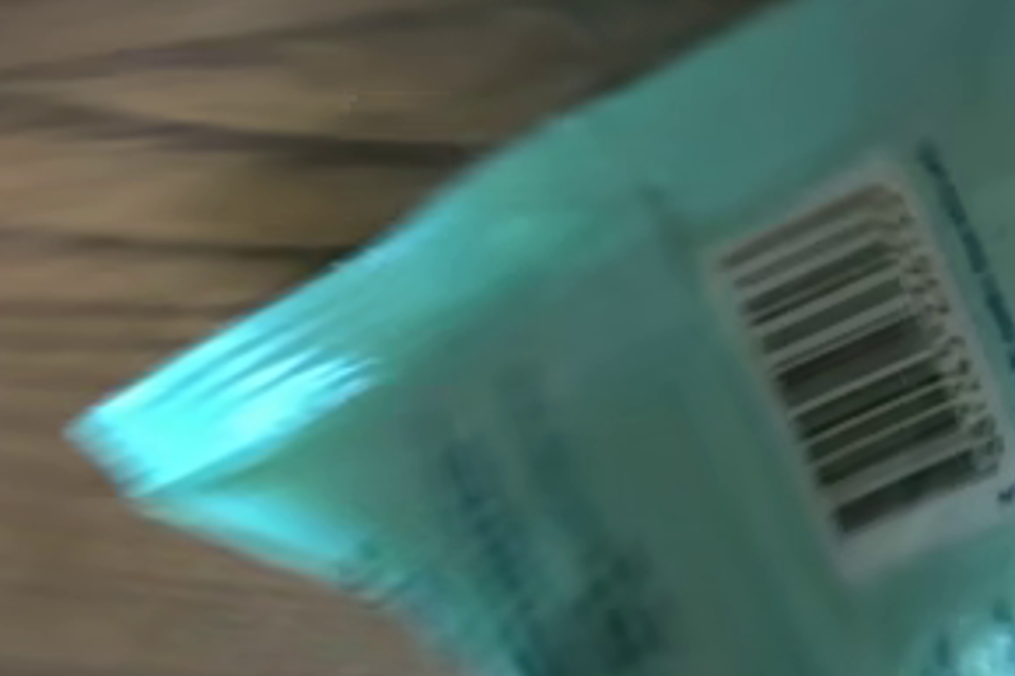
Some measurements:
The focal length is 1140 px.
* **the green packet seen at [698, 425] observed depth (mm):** 96
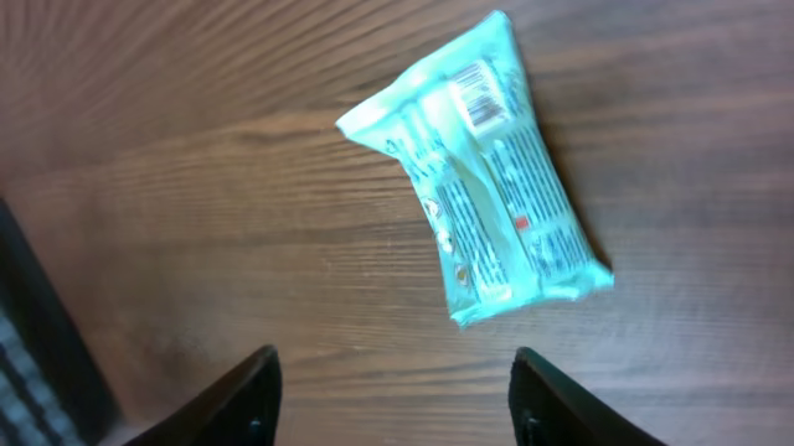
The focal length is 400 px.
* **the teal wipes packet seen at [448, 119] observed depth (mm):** 176
